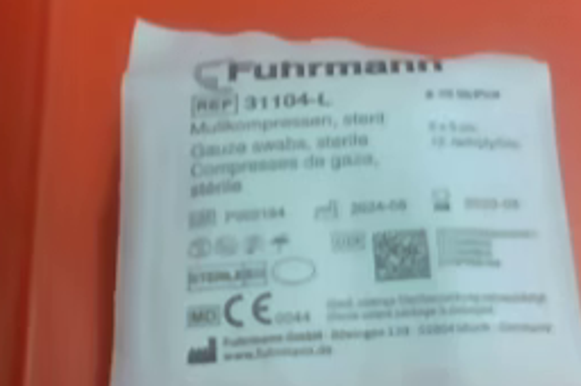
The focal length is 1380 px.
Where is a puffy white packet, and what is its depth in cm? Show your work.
Pixel: (348, 287)
Endpoints: (121, 244), (572, 263)
Size in pixels = sqrt((572 - 121)^2 + (263 - 244)^2) = 451 px
Actual size ≈ 6.9 cm
Distance from the camera = focal length * actual size / size in pixels = 1380 * 6.9 / 451 = 21.1 cm
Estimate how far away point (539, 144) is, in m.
0.220
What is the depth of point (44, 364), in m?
0.229
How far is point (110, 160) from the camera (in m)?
0.251
